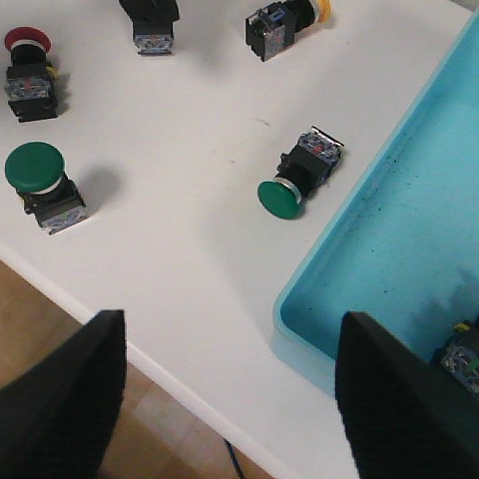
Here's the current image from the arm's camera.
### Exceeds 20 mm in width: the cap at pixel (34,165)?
yes

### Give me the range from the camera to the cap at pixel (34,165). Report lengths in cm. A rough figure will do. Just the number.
33

